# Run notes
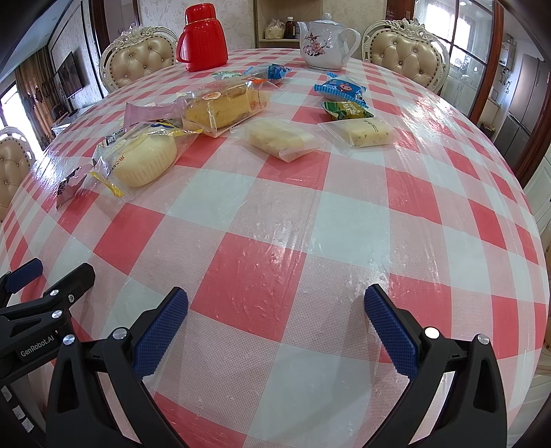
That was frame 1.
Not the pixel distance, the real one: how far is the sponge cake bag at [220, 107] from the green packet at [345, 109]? It's about 5.8in.
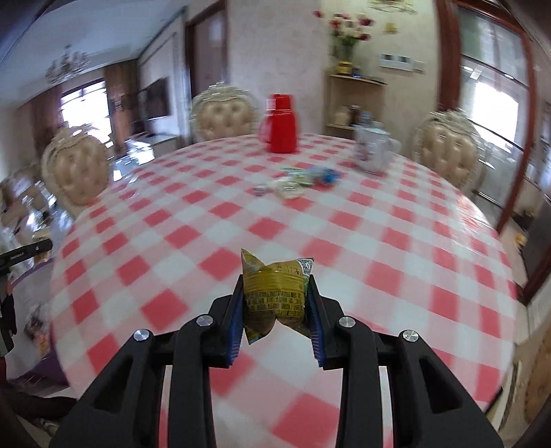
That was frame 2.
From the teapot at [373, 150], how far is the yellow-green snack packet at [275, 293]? Around 24.6in, point to point.
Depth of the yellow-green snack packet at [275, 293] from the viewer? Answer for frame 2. 3.8in or so.
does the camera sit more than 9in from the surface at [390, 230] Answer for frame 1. No
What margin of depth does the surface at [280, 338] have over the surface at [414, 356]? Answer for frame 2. Around 6.5in deeper.
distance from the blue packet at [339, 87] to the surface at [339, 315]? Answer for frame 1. Best guess: 11.5in.
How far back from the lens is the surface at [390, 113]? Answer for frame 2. Roughly 47.5in from the viewpoint.
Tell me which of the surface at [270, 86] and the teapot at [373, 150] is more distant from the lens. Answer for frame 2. The surface at [270, 86] is the more distant one.
